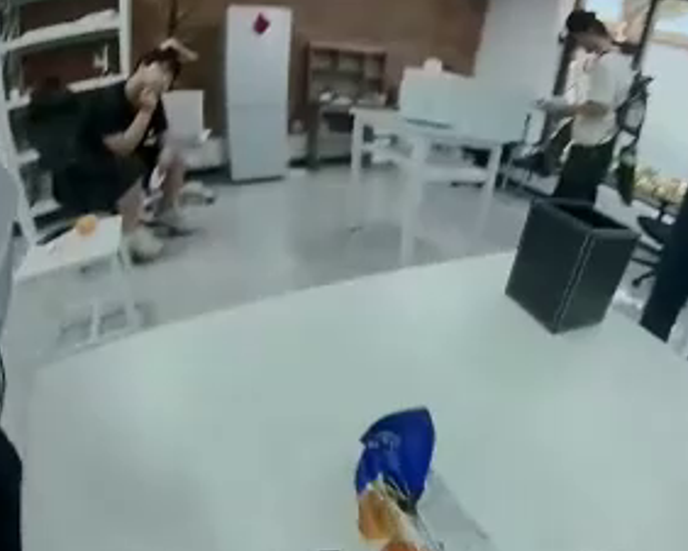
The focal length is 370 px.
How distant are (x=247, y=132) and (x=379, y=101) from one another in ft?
4.998

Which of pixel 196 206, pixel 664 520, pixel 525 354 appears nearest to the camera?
pixel 664 520

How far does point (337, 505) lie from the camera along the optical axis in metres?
0.187

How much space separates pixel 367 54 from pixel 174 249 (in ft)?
9.717

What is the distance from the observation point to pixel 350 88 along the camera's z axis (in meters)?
4.014

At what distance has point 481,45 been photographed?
4.321 metres

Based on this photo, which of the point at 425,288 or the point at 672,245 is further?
the point at 672,245

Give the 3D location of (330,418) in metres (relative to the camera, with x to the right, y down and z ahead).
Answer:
(-0.012, 0.097, 0.247)

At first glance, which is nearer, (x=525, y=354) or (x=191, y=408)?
(x=191, y=408)

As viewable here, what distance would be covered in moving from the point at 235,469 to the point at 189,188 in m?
3.137

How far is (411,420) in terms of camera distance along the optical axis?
0.553 feet

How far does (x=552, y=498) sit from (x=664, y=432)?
0.136 metres

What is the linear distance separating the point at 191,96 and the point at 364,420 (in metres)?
3.330

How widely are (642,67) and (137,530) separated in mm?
4541

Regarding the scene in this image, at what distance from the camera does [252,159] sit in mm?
3468

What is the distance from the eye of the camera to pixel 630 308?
6.054 ft

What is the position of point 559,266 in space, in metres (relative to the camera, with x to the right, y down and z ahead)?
(0.199, -0.016, 0.312)

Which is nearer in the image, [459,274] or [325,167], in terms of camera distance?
[459,274]

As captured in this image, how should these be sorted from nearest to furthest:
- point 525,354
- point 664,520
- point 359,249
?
point 664,520 < point 525,354 < point 359,249

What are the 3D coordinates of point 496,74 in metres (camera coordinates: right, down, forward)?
(1.707, -2.584, 4.247)

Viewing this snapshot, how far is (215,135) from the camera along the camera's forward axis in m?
3.677

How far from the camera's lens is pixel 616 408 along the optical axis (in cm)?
23.4

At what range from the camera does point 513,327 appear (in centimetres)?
33.7
